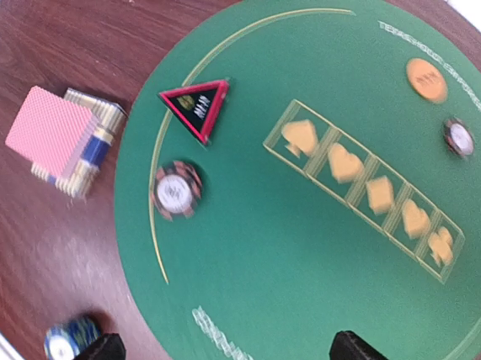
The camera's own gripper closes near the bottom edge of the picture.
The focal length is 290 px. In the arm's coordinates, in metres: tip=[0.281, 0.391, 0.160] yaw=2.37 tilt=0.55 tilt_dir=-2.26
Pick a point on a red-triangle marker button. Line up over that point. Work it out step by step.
Red-triangle marker button: pixel (195, 104)
Where the gripper would land: (236, 286)
Error right in the picture ~ -0.030 m
Error up in the picture ~ 0.156 m
Picture right, in the arm's axes = (cos(yaw), sin(yaw)) = (cos(2.37), sin(2.37)) = (-0.717, 0.697)
Picture up, in the arm's axes = (-sin(yaw), cos(yaw)) = (-0.697, -0.717)
Move = error right * picture right + error up * picture up = -0.030 * (-0.717, 0.697) + 0.156 * (-0.697, -0.717) = (-0.087, -0.133) m
Target = tip + move = (0.281, 0.391) + (-0.087, -0.133) = (0.194, 0.258) m
Distance to move = sqrt((-0.087)**2 + (-0.133)**2) = 0.159 m
Lined up to begin with (within 0.02 m)? 0.159 >= 0.02, so no
